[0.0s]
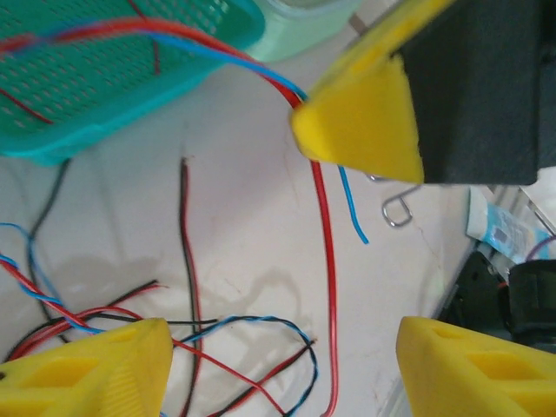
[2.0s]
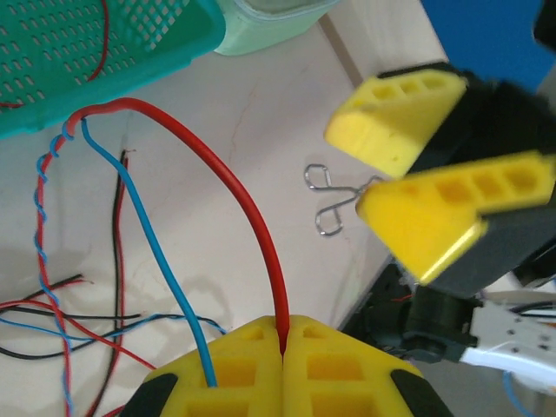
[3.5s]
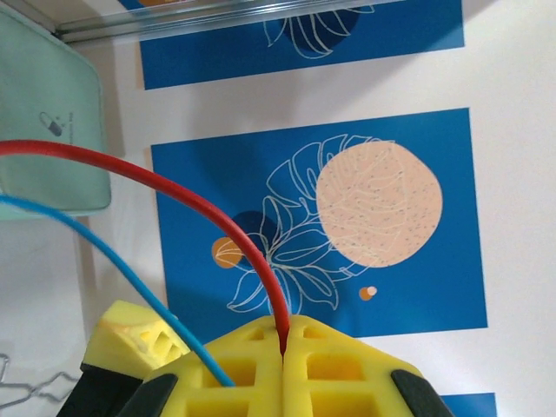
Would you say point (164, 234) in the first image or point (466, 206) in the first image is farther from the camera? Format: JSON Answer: {"value": "point (466, 206) in the first image"}
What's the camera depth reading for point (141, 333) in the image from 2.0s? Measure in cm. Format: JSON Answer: {"value_cm": 32.4}
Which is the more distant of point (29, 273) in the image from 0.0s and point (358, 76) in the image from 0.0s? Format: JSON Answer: {"value": "point (29, 273) in the image from 0.0s"}
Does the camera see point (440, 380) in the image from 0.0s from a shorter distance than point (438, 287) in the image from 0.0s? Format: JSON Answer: {"value": true}
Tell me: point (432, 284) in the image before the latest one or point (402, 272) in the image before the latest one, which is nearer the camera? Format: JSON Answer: {"value": "point (432, 284) in the image before the latest one"}
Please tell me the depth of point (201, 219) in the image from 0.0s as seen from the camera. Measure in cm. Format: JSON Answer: {"value_cm": 34.1}
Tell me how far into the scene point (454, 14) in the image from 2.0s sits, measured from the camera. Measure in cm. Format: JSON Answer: {"value_cm": 50.4}
